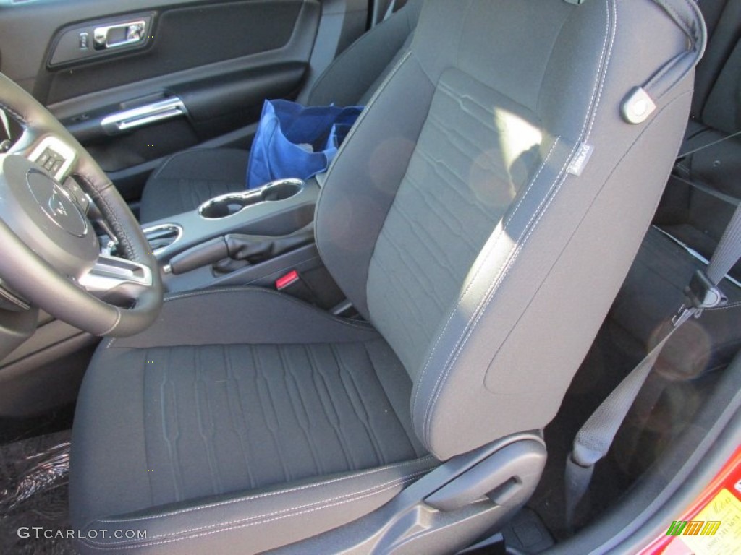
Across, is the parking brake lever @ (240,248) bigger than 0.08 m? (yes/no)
No.
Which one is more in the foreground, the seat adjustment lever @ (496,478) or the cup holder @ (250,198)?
The seat adjustment lever.
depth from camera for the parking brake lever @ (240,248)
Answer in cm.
About 176.7 cm.
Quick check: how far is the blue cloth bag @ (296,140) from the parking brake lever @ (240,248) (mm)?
About 437 mm.
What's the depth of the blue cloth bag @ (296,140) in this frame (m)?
About 2.127 m.
